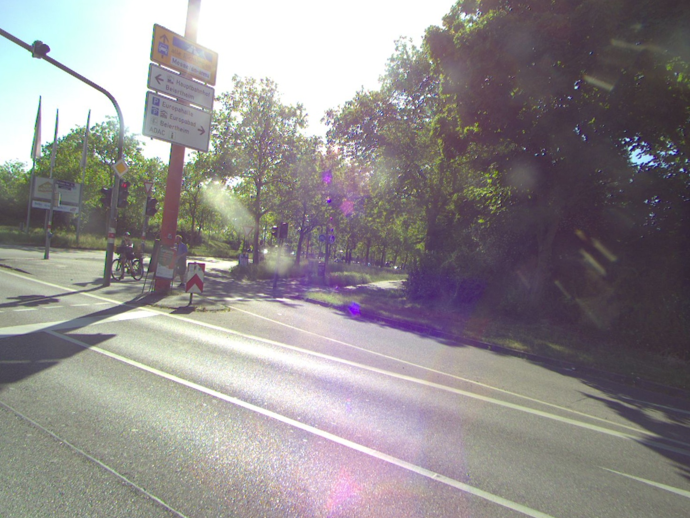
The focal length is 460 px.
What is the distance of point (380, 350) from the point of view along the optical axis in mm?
9191

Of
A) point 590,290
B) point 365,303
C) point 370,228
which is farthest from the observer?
point 370,228

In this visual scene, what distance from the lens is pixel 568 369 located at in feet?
32.8

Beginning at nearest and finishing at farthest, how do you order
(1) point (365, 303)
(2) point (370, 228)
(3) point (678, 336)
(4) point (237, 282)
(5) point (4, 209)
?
(3) point (678, 336), (1) point (365, 303), (4) point (237, 282), (2) point (370, 228), (5) point (4, 209)

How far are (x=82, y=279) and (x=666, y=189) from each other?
16653 millimetres

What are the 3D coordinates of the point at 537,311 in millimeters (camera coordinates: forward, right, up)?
(13918, 5689, -1493)

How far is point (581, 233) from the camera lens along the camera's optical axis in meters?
16.4

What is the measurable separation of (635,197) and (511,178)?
4.96 meters

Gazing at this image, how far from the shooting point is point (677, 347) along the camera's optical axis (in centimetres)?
1108

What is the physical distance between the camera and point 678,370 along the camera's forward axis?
1038 centimetres

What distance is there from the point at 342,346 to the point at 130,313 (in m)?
4.52

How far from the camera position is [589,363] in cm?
1014

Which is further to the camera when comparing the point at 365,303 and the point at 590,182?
the point at 365,303

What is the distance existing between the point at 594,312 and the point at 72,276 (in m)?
15.9

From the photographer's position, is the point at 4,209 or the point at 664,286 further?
the point at 4,209

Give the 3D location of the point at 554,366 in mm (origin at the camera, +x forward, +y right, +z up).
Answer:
(10289, 4593, -2279)

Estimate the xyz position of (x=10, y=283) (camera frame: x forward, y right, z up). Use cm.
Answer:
(1182, -871, -61)

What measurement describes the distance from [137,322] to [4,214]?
65012mm

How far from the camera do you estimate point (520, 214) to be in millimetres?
12729

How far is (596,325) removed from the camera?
40.4 ft

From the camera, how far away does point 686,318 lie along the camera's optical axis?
11.3m

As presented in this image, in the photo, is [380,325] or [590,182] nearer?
[590,182]

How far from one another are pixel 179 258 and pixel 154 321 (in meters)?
7.34
